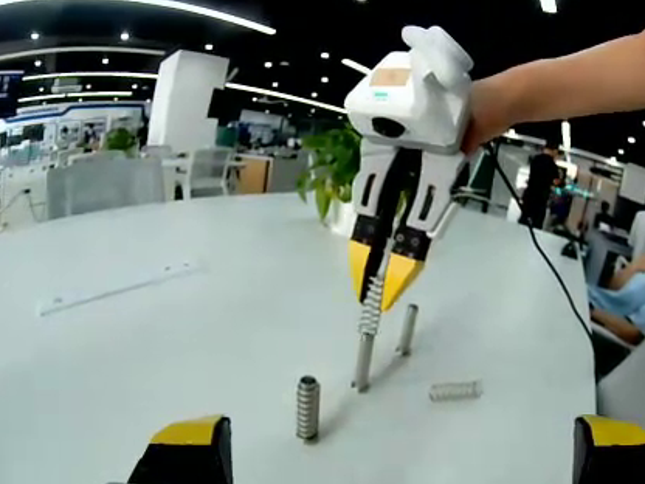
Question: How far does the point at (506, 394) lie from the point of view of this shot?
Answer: It's roughly 26.5 cm from the lens.

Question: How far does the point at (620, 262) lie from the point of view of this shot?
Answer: It's roughly 153.7 cm from the lens.

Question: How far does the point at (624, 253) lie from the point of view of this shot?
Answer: It's roughly 164.6 cm from the lens.

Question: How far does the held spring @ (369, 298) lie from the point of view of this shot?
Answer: It's roughly 25.3 cm from the lens.

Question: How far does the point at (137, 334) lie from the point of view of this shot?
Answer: It's roughly 31.7 cm from the lens.

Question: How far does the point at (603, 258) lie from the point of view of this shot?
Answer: It's roughly 178.3 cm from the lens.

